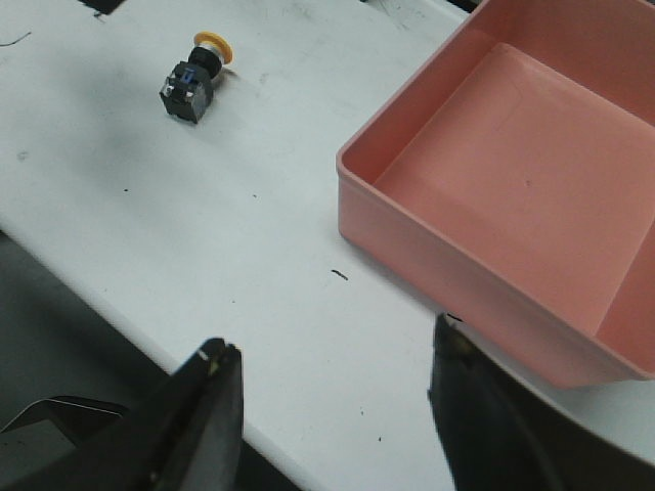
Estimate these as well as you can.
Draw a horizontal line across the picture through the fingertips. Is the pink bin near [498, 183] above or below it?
above
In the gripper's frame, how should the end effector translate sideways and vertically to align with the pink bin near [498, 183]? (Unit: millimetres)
right: 152 millimetres / down: 47 millimetres
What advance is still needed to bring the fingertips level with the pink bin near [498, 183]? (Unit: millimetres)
347 millimetres
